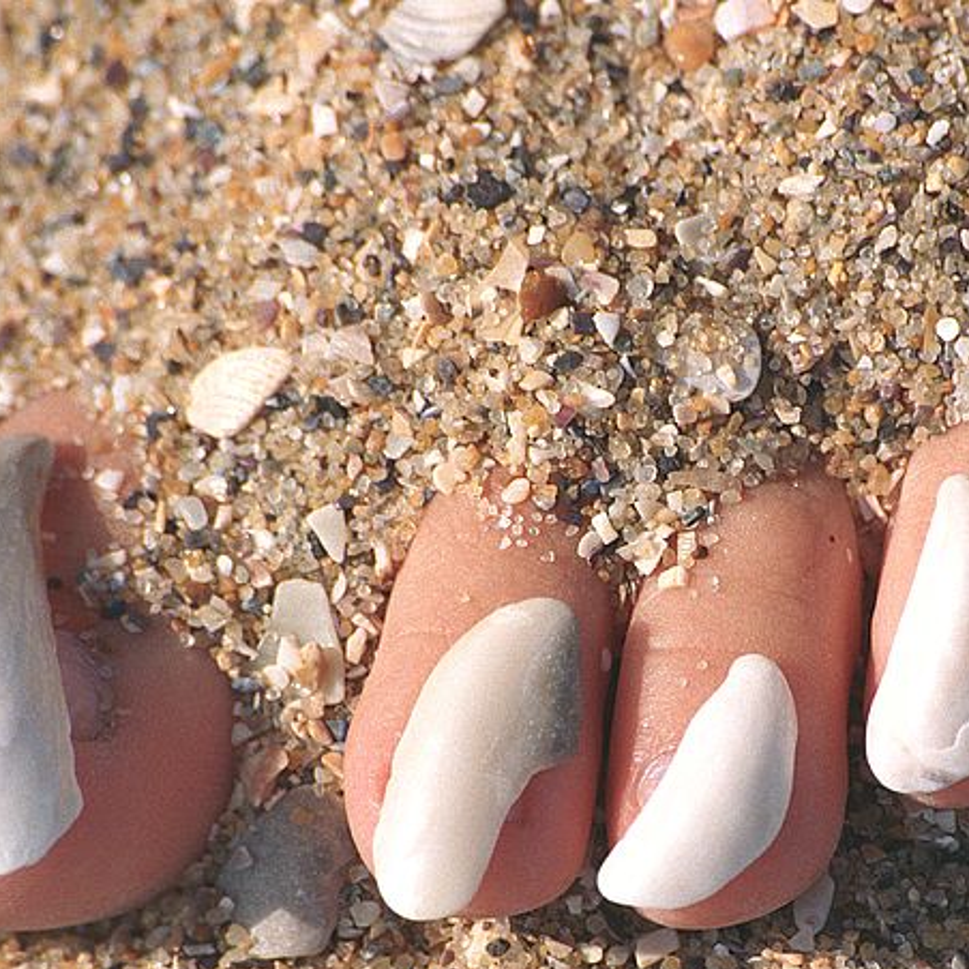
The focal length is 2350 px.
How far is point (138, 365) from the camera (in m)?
0.157
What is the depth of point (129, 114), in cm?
16.6
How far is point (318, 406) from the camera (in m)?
0.150
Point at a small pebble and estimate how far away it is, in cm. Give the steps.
Location: (290, 875)
Endpoints: (269, 959), (309, 787)
Size in the image = √((309 - 269)² + (959 - 787)²) = 177 px
Real size ≈ 1.1 cm
Depth = focal length · real size / size in the image = 2350 · 1.1 / 177 = 14.6 cm
